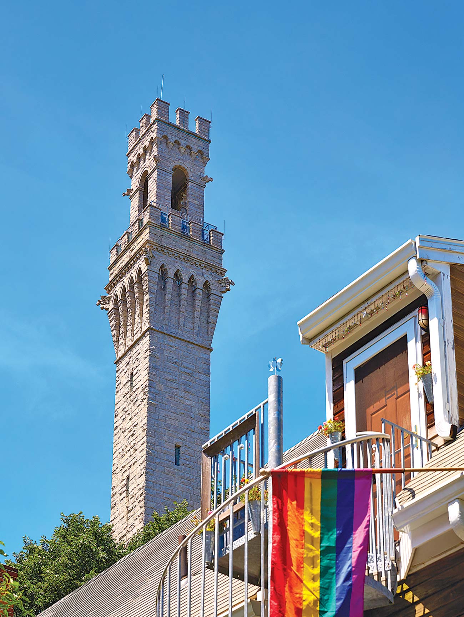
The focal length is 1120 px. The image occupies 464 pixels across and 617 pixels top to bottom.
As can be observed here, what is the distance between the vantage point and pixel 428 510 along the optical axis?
866cm

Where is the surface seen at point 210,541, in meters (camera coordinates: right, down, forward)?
(-0.20, 2.12, 10.14)

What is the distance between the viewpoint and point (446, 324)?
10.5 m

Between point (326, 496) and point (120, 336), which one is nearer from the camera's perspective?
point (326, 496)

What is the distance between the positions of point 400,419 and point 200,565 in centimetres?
290

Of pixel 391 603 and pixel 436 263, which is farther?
pixel 436 263

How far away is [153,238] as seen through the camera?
52.9 m

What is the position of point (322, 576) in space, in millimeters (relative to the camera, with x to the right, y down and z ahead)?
(684, 2016, 8414)

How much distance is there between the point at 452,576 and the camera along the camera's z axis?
863cm

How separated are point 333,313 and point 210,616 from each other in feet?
11.1

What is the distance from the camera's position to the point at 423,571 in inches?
354

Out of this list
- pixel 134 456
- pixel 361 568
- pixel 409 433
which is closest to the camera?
pixel 361 568

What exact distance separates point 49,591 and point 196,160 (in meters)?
36.1

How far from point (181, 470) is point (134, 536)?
9891 mm

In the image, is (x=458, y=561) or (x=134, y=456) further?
(x=134, y=456)

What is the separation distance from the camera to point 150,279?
52.4 meters

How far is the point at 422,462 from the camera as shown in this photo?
9.98 m

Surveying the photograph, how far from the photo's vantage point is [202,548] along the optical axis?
10.3m

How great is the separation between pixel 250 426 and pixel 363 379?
1.46 metres

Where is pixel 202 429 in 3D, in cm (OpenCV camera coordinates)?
(-134, 544, 5022)

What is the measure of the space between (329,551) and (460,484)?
111cm

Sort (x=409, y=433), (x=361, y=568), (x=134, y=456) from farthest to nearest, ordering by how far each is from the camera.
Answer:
1. (x=134, y=456)
2. (x=409, y=433)
3. (x=361, y=568)

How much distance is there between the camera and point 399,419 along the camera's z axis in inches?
424
